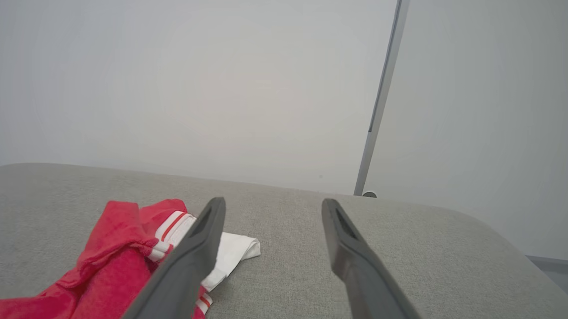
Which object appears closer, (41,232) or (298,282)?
(298,282)

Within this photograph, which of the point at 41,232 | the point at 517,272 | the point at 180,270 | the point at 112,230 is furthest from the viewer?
the point at 517,272

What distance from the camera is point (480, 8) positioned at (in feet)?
1.885

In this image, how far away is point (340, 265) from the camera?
8.1 centimetres

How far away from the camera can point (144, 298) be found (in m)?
0.056

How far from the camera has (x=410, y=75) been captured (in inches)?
25.26

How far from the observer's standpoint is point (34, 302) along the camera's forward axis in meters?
0.144

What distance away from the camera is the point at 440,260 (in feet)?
1.035

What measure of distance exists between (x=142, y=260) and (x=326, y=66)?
568mm

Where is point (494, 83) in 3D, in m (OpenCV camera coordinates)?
(0.522, -0.188, 0.631)

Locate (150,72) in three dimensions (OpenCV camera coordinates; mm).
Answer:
(-354, -232, 647)

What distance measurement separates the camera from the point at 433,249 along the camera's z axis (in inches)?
13.26

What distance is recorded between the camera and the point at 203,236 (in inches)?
3.18

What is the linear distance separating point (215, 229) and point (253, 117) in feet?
1.950

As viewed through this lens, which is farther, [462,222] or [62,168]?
[62,168]

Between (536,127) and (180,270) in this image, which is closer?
(180,270)

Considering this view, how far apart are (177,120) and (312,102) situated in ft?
1.224

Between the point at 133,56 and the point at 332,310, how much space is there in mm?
733

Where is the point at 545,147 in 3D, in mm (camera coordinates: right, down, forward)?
(709, -34, 667)

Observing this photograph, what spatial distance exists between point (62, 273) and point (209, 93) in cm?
51.5

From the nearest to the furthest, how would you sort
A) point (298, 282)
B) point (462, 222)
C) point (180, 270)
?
point (180, 270) → point (298, 282) → point (462, 222)

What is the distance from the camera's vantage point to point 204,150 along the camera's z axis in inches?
27.79

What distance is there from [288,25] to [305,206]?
1.395 ft
